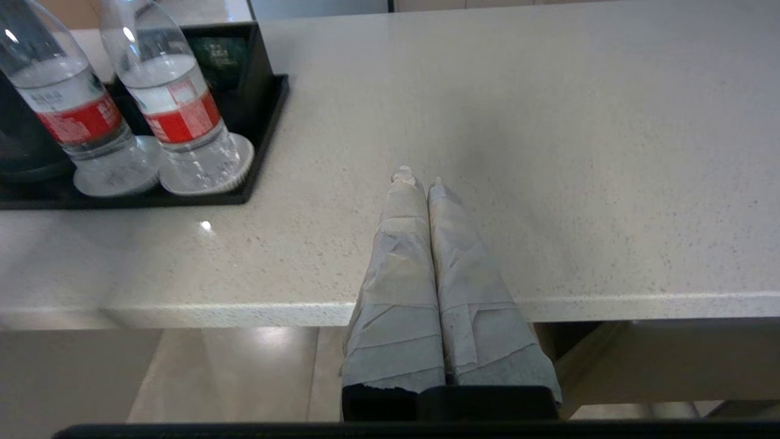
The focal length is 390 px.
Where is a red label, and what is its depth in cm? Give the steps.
Pixel: (77, 125)
Opposite edges: (76, 107), (86, 141)
Size in pixels = sqrt((86 - 76)^2 + (141 - 107)^2) = 35 px
Actual size ≈ 3.3 cm
Distance from the camera = focal length * actual size / size in pixels = 390 * 3.3 / 35 = 36.8 cm
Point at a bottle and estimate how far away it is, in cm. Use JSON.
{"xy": [44, 64], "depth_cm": 33.7}
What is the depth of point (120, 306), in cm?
34.1
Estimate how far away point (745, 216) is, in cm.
36.6
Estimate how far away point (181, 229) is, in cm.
39.4
